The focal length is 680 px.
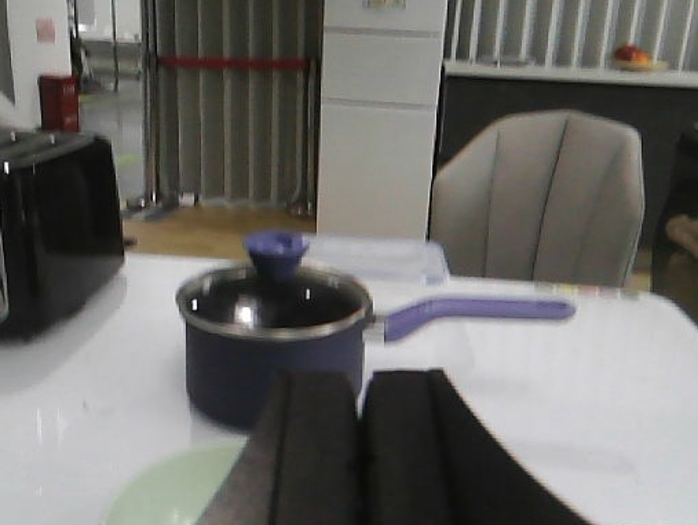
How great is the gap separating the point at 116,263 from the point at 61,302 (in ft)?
0.45

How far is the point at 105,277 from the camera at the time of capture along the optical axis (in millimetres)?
826

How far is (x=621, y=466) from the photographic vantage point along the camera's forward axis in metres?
0.54

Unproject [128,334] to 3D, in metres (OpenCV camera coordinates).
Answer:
(-0.234, 0.076, 0.726)

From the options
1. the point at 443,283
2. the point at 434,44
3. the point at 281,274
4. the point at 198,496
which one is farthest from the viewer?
the point at 434,44

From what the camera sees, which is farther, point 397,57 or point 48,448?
point 397,57

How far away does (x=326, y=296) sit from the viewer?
2.020ft

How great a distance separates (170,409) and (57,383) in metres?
0.12

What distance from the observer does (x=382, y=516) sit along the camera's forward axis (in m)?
0.08

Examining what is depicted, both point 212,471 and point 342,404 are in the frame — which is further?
point 212,471

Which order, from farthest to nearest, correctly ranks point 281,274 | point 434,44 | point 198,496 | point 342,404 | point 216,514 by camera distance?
1. point 434,44
2. point 281,274
3. point 198,496
4. point 342,404
5. point 216,514

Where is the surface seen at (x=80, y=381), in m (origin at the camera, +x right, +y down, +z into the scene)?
(-0.247, 0.109, 0.632)

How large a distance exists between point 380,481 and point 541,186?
155.6 cm

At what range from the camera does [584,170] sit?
1.50 meters

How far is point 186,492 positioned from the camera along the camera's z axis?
44.6cm

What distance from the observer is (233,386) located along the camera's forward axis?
54.9 centimetres

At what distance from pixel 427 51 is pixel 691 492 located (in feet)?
9.18

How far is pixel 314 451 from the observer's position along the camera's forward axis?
9.0cm

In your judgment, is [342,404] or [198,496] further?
[198,496]

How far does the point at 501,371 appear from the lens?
68.7 cm

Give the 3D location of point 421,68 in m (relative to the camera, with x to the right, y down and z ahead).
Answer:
(0.336, -0.895, 3.099)

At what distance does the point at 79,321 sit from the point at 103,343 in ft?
0.22

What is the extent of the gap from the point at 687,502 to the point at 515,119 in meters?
1.22
